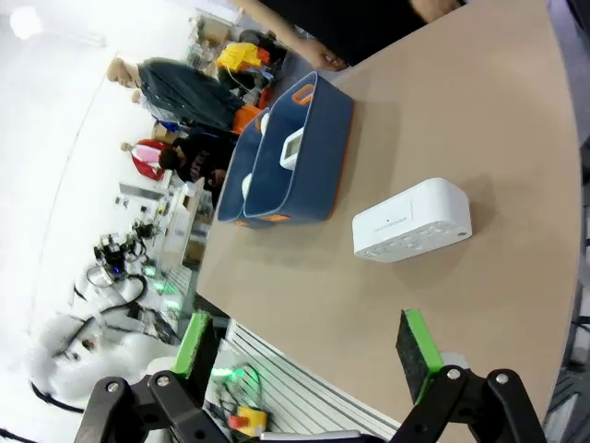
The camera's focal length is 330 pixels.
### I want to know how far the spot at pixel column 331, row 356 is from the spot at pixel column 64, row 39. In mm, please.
6311 mm.

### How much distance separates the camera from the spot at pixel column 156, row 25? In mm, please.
4278 mm.

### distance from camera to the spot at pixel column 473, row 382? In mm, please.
101 mm.

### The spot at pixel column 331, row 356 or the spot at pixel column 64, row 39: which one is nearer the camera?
The spot at pixel column 331, row 356.

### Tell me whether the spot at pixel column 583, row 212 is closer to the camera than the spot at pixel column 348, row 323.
Yes.

